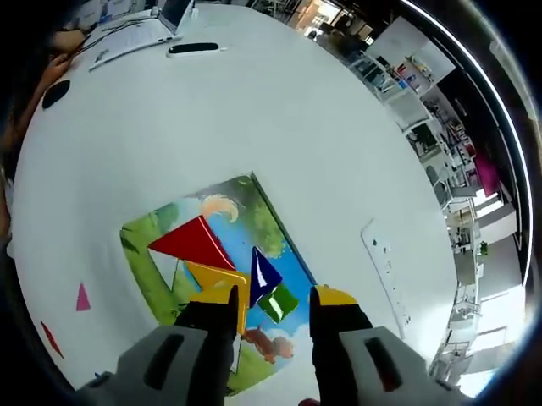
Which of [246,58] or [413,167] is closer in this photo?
[246,58]

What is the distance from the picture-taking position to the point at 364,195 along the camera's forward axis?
0.29 meters

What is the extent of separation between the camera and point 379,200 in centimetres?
31.0

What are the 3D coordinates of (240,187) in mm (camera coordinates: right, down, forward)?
(-34, -17, 181)

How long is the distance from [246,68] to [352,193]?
0.33 m

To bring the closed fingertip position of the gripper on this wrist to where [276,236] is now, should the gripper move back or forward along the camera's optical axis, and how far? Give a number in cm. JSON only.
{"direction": "forward", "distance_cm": 4.9}

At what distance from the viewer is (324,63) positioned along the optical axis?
1.670 ft

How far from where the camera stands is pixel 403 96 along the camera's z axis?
108.4 centimetres

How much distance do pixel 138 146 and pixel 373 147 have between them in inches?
18.59

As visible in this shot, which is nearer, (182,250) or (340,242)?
(182,250)

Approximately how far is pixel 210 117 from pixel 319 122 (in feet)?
0.68

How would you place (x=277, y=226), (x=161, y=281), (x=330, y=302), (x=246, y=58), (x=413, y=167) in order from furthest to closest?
(x=413, y=167), (x=246, y=58), (x=277, y=226), (x=161, y=281), (x=330, y=302)

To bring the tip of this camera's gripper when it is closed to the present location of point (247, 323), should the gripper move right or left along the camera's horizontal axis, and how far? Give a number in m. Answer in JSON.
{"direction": "left", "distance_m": 0.034}

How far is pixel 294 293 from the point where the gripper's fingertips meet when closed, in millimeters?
48

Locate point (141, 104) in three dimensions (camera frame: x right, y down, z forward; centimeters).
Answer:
(-19.8, -15.0, 18.4)

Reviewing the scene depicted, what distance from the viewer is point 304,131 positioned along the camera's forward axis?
0.935 feet

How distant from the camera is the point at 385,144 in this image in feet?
1.40

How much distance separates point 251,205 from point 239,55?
1.267 ft

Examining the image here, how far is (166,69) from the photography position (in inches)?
8.71

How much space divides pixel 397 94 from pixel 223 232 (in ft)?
5.73

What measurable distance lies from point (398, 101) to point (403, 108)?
3.98 inches

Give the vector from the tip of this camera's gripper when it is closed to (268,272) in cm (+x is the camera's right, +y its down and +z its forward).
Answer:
(-1.5, 0.9, 3.2)

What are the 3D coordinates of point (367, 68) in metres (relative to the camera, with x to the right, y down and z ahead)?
(2.199, -3.165, 2.812)

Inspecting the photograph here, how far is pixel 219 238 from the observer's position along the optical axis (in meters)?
0.15

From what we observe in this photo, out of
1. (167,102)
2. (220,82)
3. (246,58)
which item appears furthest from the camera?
(246,58)

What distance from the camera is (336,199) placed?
260 mm

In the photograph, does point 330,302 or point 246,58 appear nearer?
point 330,302
